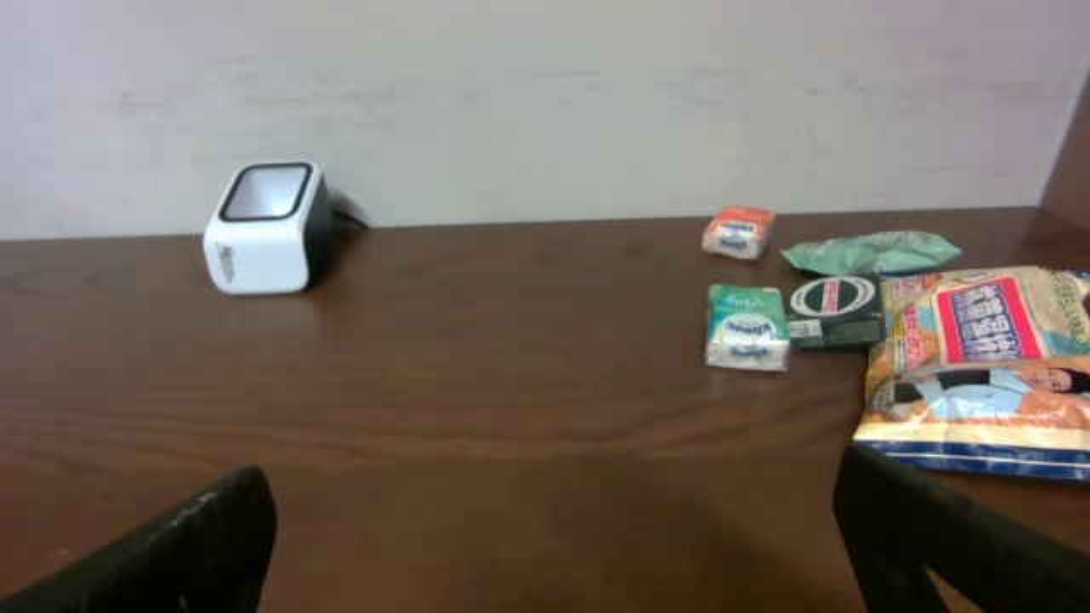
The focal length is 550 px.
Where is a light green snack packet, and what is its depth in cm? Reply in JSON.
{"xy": [888, 252], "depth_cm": 48.0}
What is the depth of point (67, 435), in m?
0.35
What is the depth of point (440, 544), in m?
0.27
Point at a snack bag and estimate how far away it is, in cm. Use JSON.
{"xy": [740, 229], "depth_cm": 51.8}
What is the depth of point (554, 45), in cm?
52.7
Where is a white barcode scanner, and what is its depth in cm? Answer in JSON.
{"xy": [269, 227], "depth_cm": 46.9}
